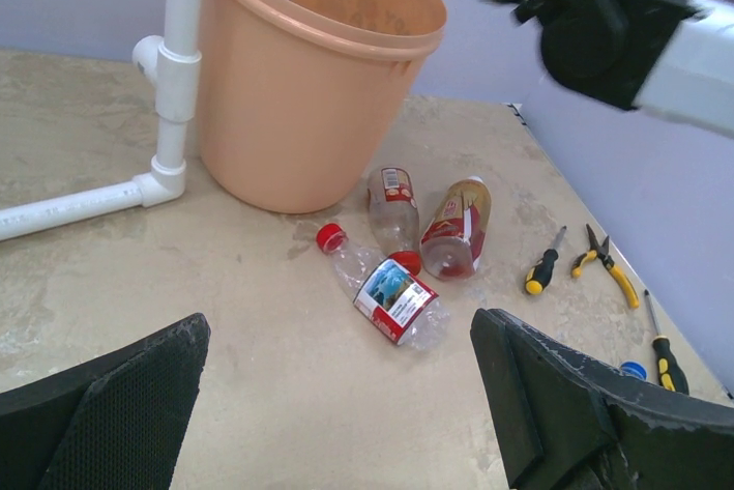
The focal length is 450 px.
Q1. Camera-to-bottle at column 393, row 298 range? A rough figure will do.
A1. 0.45 m

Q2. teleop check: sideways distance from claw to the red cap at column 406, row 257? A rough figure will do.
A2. 0.05 m to the right

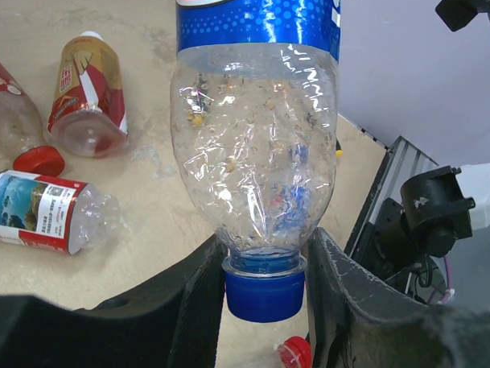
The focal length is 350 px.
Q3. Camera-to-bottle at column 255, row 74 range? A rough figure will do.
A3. 0.10 m

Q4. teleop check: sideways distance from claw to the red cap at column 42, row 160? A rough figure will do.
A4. 0.23 m to the left

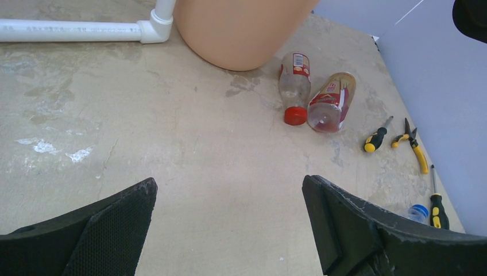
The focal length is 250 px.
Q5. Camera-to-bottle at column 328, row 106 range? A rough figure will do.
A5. 0.44 m

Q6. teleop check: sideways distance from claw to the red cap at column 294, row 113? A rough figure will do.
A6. 0.09 m to the right

